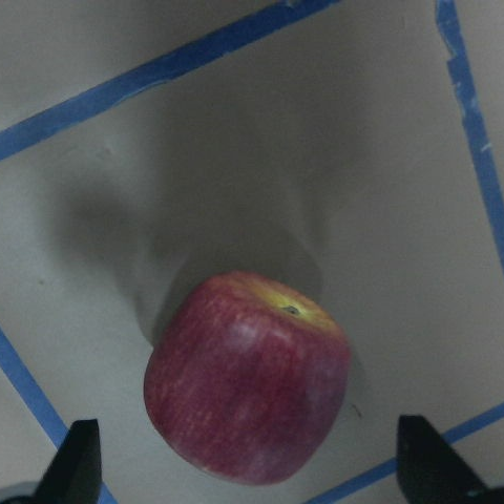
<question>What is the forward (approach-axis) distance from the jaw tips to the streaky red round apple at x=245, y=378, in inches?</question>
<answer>0.5</answer>
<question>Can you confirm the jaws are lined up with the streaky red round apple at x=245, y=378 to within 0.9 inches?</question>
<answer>yes</answer>
